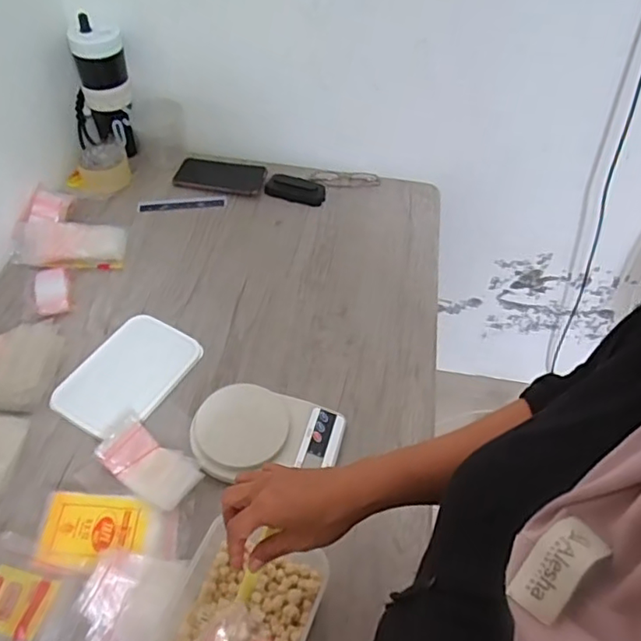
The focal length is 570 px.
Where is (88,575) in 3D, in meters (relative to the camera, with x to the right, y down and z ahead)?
(-0.243, 0.266, 0.588)

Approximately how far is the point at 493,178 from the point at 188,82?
23.75 inches

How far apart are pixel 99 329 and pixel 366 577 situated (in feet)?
1.632

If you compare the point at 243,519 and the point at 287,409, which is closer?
the point at 243,519

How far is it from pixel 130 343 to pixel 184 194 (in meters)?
0.337

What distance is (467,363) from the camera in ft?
5.012

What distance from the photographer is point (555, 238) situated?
3.879 feet

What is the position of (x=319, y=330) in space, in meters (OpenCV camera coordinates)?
(-0.002, 0.015, 0.825)

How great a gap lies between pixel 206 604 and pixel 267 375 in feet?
0.979

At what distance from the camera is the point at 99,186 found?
3.245 ft

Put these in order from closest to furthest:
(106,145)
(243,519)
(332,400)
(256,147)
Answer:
1. (243,519)
2. (332,400)
3. (106,145)
4. (256,147)

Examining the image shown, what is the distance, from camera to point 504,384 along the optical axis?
156.4 centimetres

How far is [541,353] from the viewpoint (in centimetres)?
146.6

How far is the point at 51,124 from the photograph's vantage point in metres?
0.963

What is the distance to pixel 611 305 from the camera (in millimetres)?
1298

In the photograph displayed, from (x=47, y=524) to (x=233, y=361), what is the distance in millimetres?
300

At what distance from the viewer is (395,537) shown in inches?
25.60

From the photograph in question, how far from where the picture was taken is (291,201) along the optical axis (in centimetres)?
100.7

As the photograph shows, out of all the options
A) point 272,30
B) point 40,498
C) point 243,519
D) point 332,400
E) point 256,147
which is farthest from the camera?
point 256,147

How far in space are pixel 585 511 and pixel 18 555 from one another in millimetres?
579

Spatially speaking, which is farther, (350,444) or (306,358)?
(306,358)

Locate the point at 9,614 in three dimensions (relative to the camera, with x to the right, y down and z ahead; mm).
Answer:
(-316, 298, 569)

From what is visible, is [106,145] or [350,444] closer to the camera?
[350,444]
